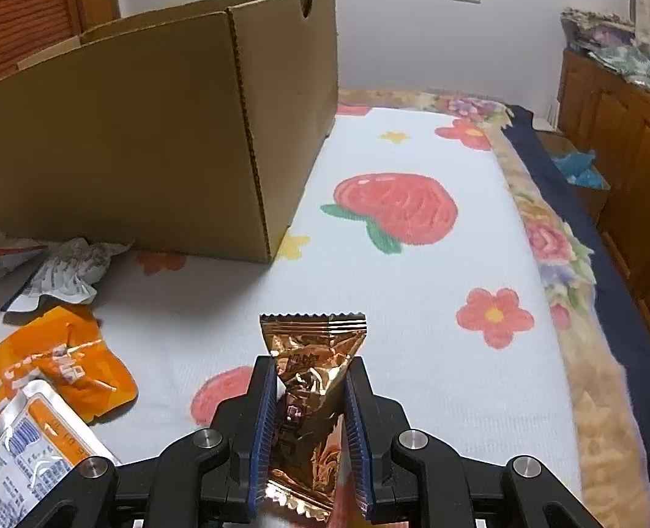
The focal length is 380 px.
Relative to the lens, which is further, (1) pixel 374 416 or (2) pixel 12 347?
(2) pixel 12 347

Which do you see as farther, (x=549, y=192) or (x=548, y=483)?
(x=549, y=192)

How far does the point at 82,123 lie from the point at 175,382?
12.6 centimetres

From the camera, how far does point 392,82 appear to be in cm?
187.0

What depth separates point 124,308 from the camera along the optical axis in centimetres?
16.9

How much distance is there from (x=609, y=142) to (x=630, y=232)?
0.403m

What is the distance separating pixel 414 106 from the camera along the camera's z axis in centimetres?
113.1

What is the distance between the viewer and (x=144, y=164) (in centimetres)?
15.4

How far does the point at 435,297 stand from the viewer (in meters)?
0.166

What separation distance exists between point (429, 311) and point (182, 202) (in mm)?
124

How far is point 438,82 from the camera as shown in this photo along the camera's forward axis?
181.6cm

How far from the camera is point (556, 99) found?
167.8 centimetres

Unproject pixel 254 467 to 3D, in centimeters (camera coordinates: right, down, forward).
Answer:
(-1.5, 4.3, 7.1)

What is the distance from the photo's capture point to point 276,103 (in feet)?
0.538

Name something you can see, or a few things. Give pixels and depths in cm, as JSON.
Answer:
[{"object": "crumpled white wrapper", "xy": [67, 269], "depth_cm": 16.6}, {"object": "flowered tablecloth", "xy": [409, 263], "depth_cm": 18.5}, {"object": "white-and-orange pouch", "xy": [11, 459], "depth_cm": 8.6}, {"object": "box", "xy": [146, 134], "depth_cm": 14.3}, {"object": "bronze foil candy packet", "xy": [311, 391], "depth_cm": 10.7}, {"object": "orange pouch", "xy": [54, 361], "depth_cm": 12.6}]

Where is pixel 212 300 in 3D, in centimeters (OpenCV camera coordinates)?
(-5.3, 1.7, 17.2)

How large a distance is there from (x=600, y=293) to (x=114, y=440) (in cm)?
67.7

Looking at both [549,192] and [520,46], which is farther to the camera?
[520,46]
